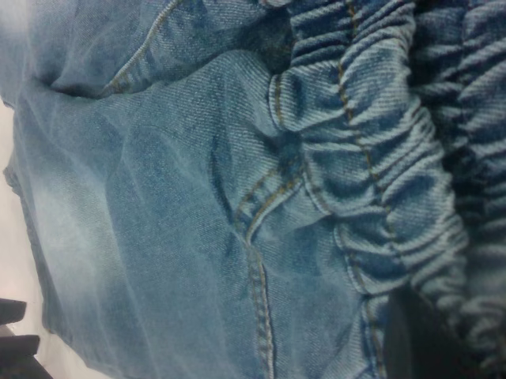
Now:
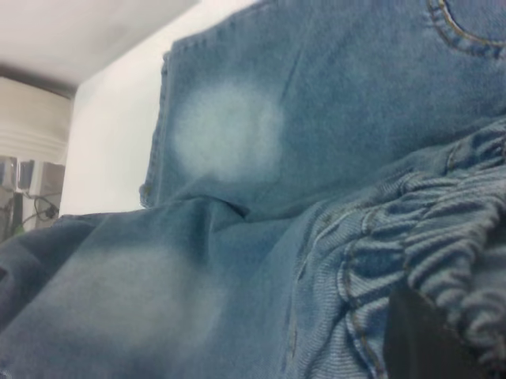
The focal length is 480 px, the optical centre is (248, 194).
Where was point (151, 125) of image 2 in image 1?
out of view
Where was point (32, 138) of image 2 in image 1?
out of view
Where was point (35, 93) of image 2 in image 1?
out of view
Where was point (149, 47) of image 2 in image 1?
out of view
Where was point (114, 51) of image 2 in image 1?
out of view
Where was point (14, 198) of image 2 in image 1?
out of view
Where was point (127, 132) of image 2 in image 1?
out of view
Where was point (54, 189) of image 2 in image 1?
out of view
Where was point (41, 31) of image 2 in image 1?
out of view
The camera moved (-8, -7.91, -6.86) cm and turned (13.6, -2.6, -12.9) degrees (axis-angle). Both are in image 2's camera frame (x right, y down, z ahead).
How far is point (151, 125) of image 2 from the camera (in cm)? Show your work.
In image 1: out of view, so can't triangulate
Estimated depth: about 63.4 cm
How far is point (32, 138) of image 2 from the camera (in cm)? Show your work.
In image 1: out of view, so can't triangulate
Estimated depth: about 100.5 cm
